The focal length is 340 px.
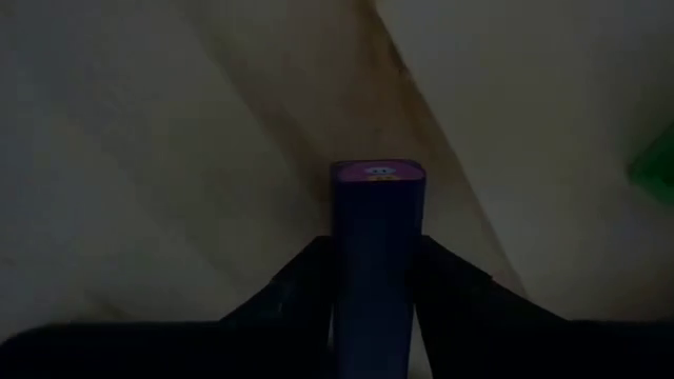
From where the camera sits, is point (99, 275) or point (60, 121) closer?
point (60, 121)

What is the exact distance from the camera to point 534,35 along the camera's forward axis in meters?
0.10

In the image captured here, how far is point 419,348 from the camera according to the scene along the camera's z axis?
0.14 m

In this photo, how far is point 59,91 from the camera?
100mm

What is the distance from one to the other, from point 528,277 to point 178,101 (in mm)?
136

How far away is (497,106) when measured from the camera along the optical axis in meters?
0.10

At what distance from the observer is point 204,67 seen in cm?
9.9

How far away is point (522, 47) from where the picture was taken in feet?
0.33

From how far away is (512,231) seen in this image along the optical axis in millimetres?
121

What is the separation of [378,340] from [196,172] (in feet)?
0.26

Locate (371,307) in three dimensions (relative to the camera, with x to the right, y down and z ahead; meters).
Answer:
(0.009, 0.034, 0.099)

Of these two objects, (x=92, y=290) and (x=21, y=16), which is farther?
(x=92, y=290)

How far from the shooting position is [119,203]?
0.372 feet

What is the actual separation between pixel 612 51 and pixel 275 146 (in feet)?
0.34

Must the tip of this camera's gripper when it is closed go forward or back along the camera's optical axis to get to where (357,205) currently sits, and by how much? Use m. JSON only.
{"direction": "back", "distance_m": 0.020}

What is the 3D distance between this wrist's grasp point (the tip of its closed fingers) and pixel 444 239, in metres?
0.03

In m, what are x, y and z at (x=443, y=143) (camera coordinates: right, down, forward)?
(0.033, -0.015, 0.109)

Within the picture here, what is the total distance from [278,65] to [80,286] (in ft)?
0.36

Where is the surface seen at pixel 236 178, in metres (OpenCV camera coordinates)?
(-0.034, -0.004, 0.111)

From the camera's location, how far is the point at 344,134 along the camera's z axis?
10.7cm

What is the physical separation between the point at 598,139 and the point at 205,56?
0.12 metres

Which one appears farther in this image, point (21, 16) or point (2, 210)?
point (2, 210)

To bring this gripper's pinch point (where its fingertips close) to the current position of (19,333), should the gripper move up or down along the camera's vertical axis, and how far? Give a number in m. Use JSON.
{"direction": "down", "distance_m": 0.037}

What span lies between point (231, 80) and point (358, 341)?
87mm

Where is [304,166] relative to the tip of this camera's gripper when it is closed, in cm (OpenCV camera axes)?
(-2.2, -2.6, 0.1)
